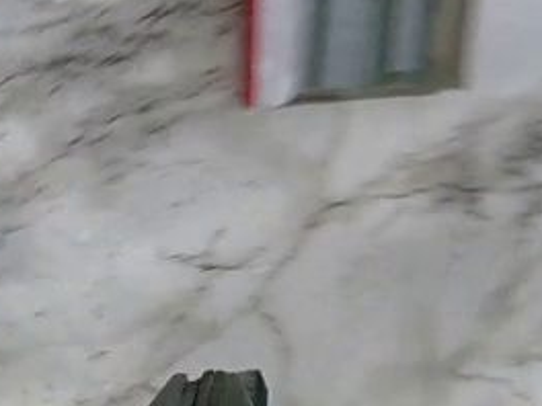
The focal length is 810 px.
deeper of point [436, 60] and point [140, 87]: point [436, 60]
depth at point [85, 337]: 21.0 cm
distance camera to point [120, 60]: 19.9 cm
point [325, 265] distance from viewpoint: 25.3 cm
